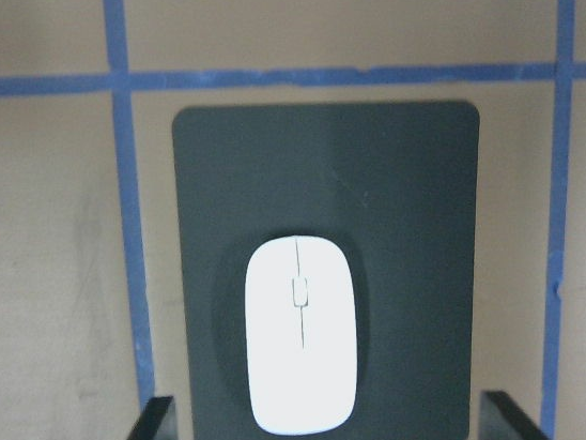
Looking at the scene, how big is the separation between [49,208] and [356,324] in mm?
177

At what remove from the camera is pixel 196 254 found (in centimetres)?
26.7

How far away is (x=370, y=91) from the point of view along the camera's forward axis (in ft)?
0.862

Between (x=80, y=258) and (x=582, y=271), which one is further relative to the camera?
(x=582, y=271)

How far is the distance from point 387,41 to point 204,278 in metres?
0.158

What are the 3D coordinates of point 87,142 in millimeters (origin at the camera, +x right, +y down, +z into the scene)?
(-105, -39, 253)

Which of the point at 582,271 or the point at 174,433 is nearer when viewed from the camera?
the point at 174,433

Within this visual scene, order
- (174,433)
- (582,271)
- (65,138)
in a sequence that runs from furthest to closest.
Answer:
(582,271) > (65,138) > (174,433)

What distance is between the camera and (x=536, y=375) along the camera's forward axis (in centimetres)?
29.9

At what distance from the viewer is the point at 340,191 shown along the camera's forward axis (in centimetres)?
27.0

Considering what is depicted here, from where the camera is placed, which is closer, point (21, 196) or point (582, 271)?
point (21, 196)

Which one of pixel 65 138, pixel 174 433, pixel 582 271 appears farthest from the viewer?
pixel 582 271

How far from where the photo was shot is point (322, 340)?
0.848ft

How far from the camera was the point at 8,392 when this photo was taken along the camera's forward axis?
26.9 centimetres

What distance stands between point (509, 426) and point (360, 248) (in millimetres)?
157

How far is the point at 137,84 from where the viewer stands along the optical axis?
0.251 m

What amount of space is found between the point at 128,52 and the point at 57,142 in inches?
2.29

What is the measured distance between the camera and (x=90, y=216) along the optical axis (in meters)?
0.259

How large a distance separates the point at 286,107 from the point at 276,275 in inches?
3.43

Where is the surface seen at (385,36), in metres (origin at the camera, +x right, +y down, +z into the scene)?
(0.048, -0.095, 0.259)

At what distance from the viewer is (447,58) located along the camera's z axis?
264mm

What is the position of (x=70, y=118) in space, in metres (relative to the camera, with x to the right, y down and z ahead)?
(-0.112, -0.051, 0.250)

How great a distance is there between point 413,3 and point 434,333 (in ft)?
0.593
